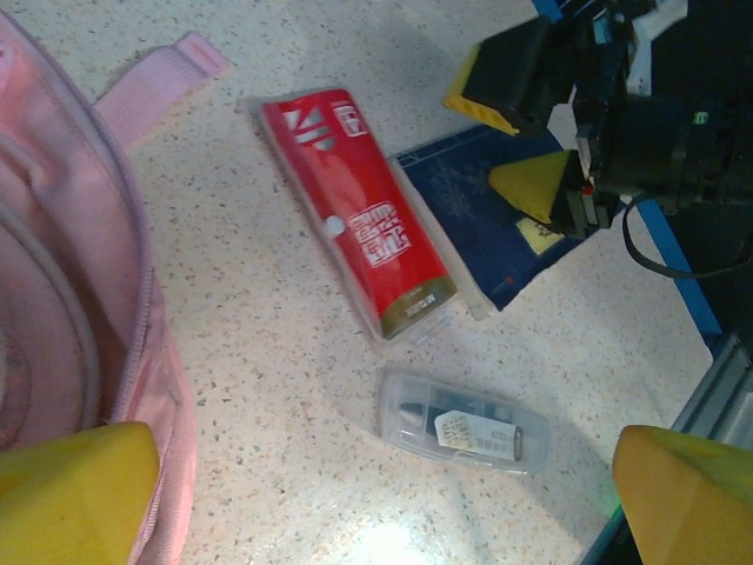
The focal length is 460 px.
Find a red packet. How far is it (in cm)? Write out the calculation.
Pixel: (398, 279)
Opposite edges: (297, 96), (419, 319)
Apparent size = sqrt((419 - 297)**2 + (319 - 96)**2) = 254 px
Actual size ~ 16.1 cm
Distance = focal length * actual size / apparent size = 460 * 16.1 / 254 = 29.2 cm
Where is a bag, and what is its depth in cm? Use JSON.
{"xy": [87, 344], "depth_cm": 15.9}
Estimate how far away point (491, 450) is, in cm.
28.4
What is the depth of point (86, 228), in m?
0.161
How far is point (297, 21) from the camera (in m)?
0.318
